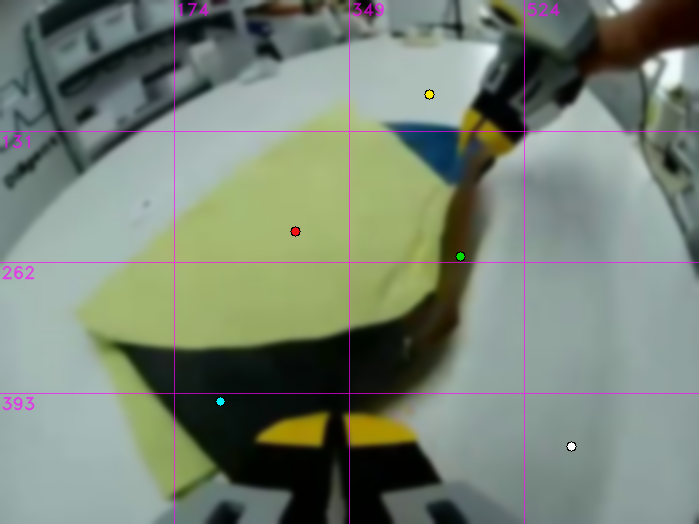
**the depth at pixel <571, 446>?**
That's 90mm.

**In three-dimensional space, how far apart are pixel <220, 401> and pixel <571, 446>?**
That's roughly 172mm.

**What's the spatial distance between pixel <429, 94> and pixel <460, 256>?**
I get 381mm.

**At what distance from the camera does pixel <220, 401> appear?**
121mm from the camera.

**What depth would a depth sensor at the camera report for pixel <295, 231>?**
Depth: 207mm.

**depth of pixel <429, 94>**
428mm.

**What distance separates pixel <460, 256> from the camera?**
The depth is 176mm.

